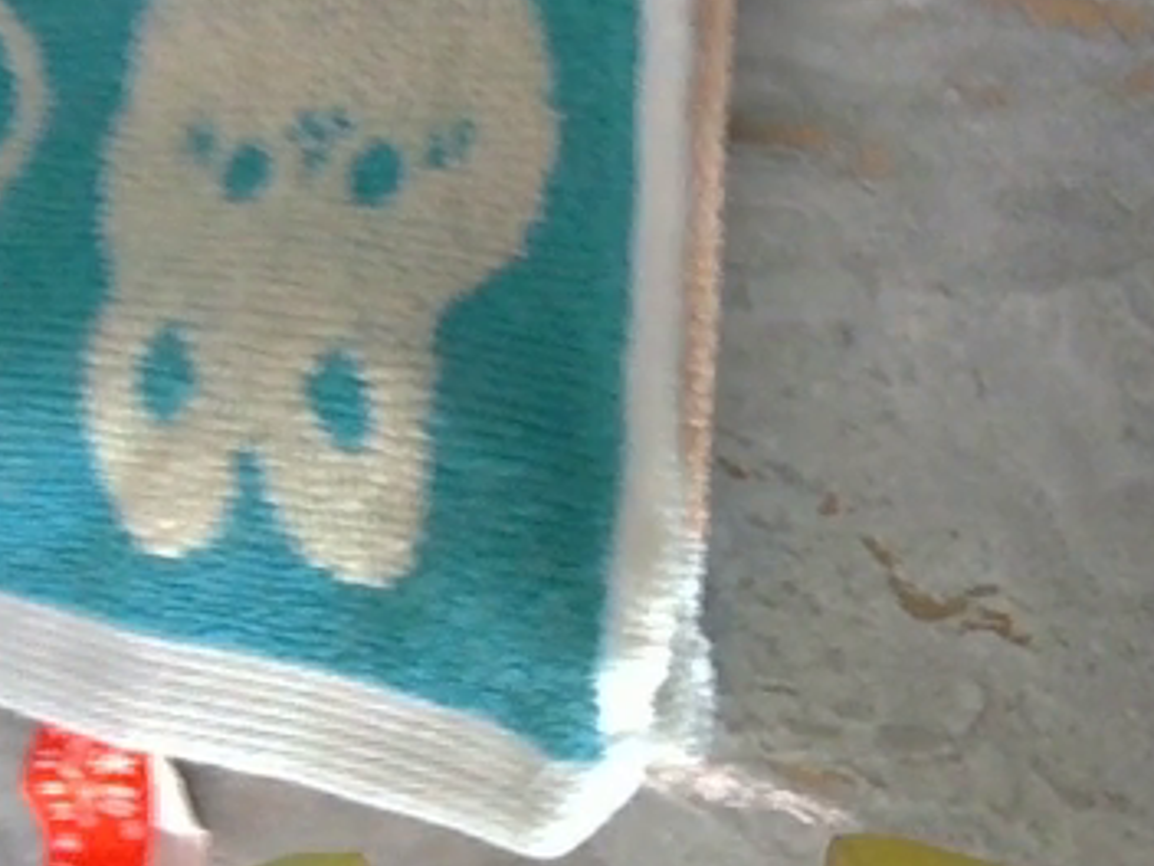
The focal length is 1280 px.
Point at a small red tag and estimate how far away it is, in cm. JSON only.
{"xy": [90, 821], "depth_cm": 14.1}
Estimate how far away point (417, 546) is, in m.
0.113
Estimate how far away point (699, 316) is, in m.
0.110
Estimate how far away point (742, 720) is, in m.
0.122
